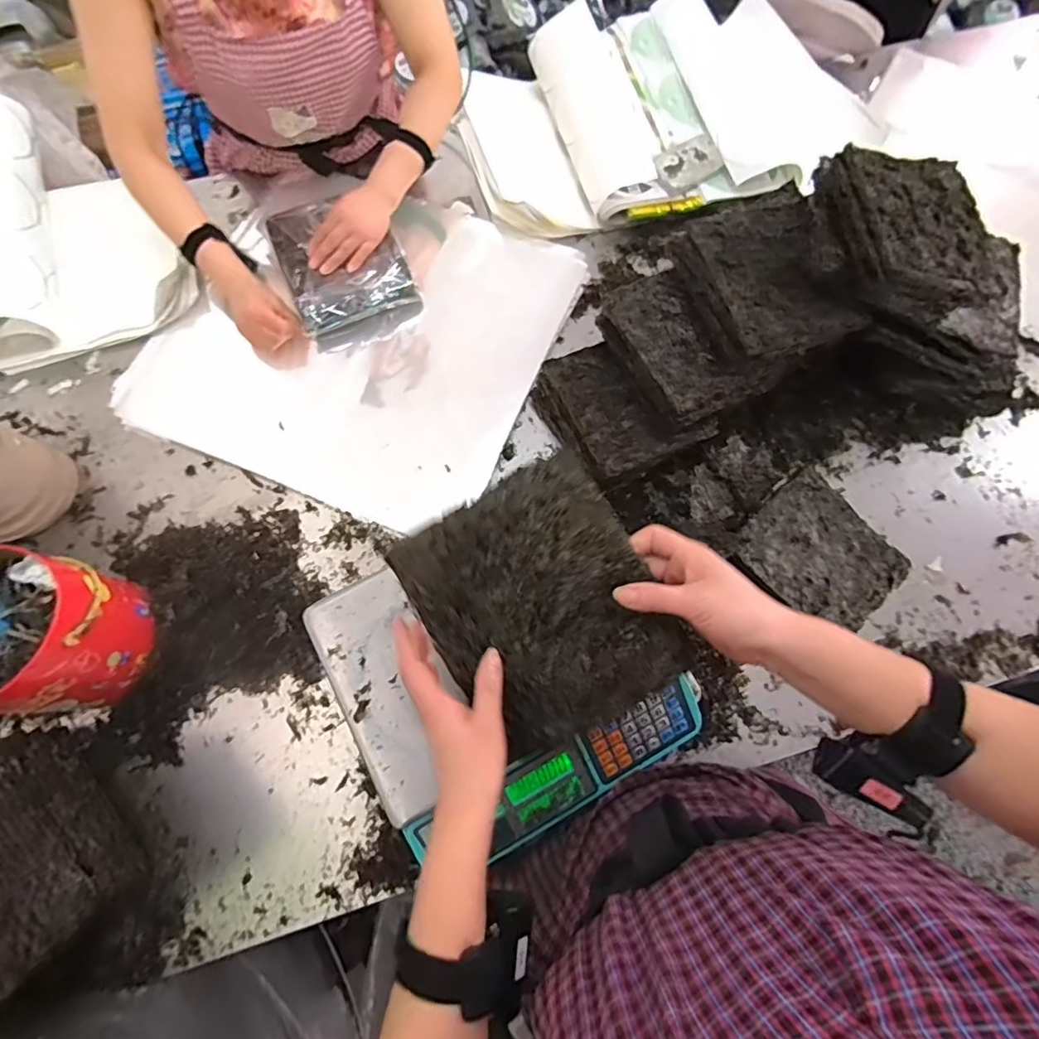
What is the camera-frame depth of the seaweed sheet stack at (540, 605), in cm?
40.8
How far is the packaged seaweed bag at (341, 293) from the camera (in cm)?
85.0
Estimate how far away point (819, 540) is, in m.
0.706
